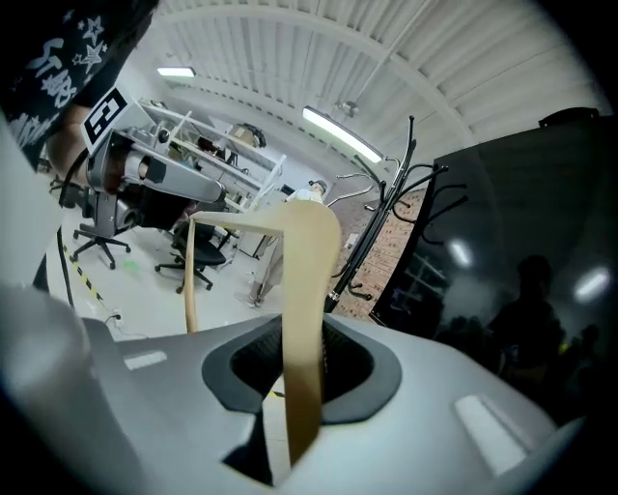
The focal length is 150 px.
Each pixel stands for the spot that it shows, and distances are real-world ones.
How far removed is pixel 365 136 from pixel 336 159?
2.484 feet

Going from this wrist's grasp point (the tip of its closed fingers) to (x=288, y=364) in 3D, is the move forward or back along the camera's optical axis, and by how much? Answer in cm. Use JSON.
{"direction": "back", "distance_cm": 2.1}

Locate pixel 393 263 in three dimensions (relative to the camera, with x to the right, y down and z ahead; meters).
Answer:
(0.899, 0.190, 1.382)

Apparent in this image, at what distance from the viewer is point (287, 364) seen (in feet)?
0.280

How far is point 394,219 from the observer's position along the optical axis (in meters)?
1.691

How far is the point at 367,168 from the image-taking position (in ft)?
1.619

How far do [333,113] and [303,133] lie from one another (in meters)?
0.826

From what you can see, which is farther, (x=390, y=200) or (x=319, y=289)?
(x=390, y=200)

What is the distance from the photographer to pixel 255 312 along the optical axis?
1587 millimetres

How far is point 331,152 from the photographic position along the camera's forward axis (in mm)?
2343

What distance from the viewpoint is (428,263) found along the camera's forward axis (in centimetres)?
34.1

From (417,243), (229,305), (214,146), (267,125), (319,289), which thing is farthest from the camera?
(267,125)

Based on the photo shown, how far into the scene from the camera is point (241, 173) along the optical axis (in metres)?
1.743

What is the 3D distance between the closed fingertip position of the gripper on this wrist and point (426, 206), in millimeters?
570

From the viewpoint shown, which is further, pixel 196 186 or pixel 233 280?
pixel 233 280

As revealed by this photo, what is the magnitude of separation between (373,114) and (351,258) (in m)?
1.857

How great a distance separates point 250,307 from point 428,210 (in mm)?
1843

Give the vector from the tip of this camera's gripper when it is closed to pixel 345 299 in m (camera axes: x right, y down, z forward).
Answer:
(0.490, 0.628, 1.639)

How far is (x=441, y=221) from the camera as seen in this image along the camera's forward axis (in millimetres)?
348

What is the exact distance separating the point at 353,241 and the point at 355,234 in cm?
13.6

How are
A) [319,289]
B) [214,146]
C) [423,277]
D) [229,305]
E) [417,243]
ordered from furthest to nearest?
[214,146] > [229,305] > [417,243] > [423,277] > [319,289]

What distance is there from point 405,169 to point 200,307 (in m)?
1.747

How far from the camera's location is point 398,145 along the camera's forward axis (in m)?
1.495

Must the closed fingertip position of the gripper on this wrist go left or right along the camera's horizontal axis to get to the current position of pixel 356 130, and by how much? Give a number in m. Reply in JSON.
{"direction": "right", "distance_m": 0.693}

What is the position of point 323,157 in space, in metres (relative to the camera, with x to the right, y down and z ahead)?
(0.306, -1.565, 2.364)

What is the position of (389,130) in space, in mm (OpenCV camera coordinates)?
(1001, -1391, 1357)

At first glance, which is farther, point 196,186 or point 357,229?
point 357,229
